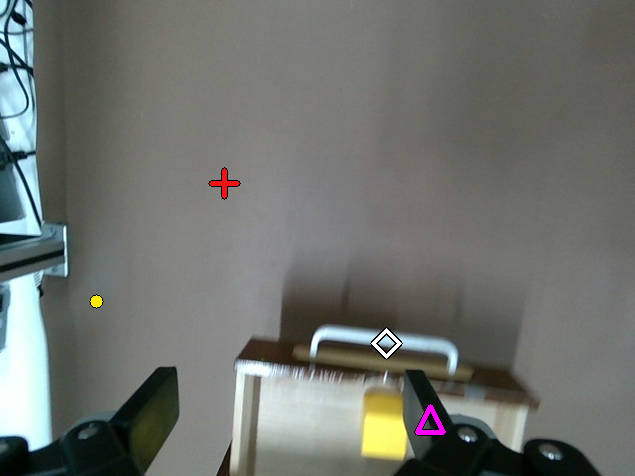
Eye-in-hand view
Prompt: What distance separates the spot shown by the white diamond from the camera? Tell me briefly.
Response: 482 millimeters or so.

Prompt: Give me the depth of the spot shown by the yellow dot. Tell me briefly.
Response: About 633 millimeters.

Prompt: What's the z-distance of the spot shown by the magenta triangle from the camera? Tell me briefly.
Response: I'd say 114 millimeters.

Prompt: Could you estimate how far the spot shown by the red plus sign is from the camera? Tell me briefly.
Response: 574 millimeters, roughly.

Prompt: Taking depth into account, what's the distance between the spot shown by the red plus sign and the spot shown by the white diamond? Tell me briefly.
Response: That's roughly 324 millimeters.

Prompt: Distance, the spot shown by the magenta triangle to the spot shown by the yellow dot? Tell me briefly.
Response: They're about 659 millimeters apart.

